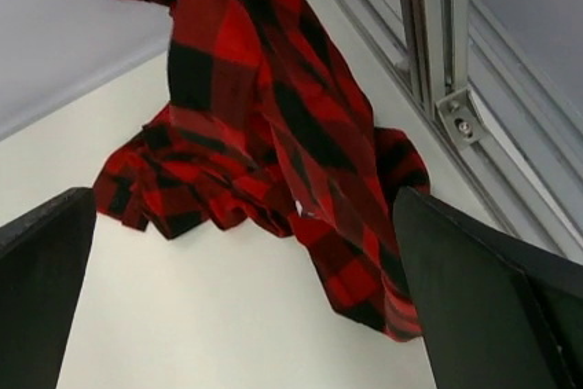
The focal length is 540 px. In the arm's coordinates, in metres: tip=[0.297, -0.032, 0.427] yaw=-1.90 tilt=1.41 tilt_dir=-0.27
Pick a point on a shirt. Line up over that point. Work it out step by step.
Shirt: at (264, 136)
Going straight down, the gripper lands at: (402, 363)
Offset right in the picture: about -0.022 m
Offset up in the picture: about 0.070 m
Picture right, in the arm's axes = (cos(yaw), sin(yaw)) = (cos(-1.90), sin(-1.90)) = (-0.323, -0.946)
Picture up, in the arm's axes = (-sin(yaw), cos(yaw)) = (0.946, -0.323)
Move = offset right * picture right + offset up * picture up = -0.022 * (-0.323, -0.946) + 0.070 * (0.946, -0.323) = (0.073, -0.002) m
Goal = tip + move = (0.297, -0.032) + (0.073, -0.002) = (0.370, -0.034) m
Length of the move = sqrt(0.073^2 + (-0.002)^2) = 0.073 m
Lined up before the move (within 0.02 m)? 0.073 >= 0.02, so no
